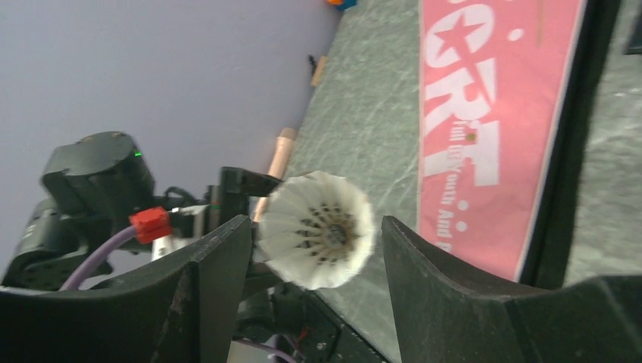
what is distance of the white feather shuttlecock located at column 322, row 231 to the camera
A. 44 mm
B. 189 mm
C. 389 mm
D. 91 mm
B
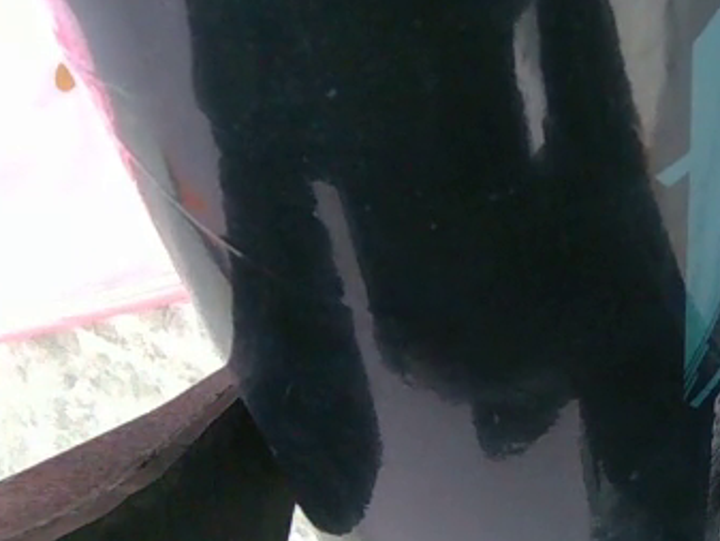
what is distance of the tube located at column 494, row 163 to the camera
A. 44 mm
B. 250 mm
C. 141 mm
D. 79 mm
D
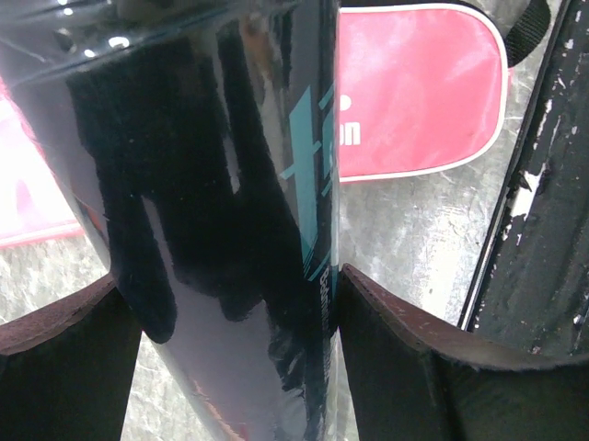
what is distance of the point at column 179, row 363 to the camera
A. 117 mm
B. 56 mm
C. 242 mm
A
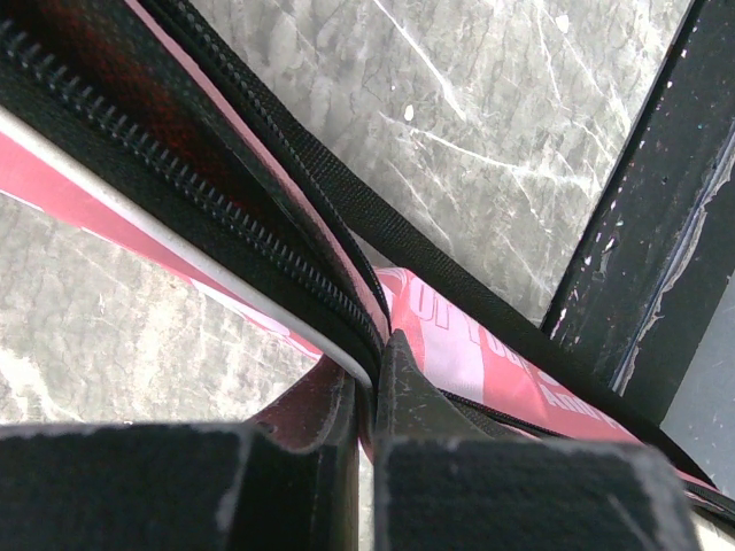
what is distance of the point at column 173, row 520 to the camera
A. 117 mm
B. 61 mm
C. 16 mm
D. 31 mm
D
